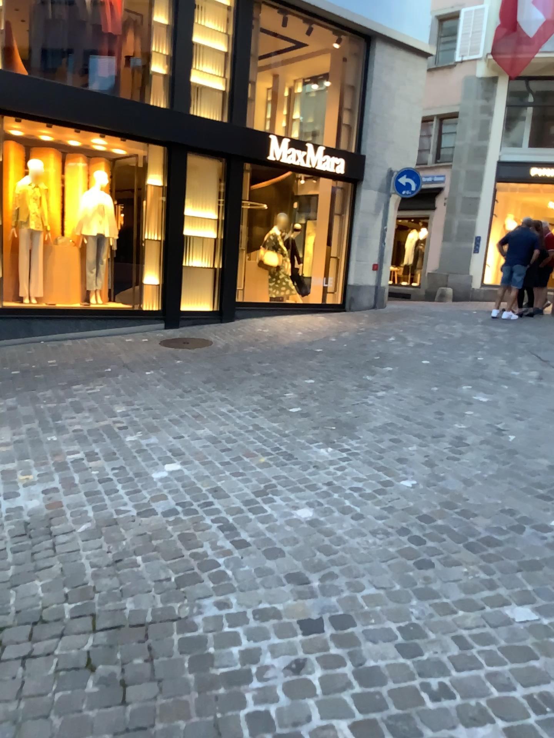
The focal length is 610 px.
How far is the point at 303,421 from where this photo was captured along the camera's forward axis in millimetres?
4664

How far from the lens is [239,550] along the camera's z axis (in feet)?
8.90

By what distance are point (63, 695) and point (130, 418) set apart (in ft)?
10.2

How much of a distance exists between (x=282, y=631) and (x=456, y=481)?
1.66 metres

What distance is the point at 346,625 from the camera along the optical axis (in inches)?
85.0

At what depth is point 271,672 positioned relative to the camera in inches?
76.3

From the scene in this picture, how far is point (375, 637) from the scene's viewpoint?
82.4 inches

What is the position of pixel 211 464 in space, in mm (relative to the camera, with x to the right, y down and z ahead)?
(-407, 645, 3809)

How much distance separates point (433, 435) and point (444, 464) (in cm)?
58

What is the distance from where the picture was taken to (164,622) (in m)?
2.20

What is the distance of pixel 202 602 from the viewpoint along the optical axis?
232 centimetres

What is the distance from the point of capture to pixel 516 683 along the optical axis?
185 centimetres

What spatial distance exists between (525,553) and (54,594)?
1963 mm

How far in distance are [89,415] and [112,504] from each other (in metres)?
1.86

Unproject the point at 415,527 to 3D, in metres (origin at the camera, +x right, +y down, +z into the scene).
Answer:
(0.66, 0.79, 2.89)

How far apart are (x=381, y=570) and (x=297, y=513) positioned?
649 millimetres

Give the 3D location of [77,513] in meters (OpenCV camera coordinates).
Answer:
(-1.02, 0.79, 3.15)

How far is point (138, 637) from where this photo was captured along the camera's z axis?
2.12 metres
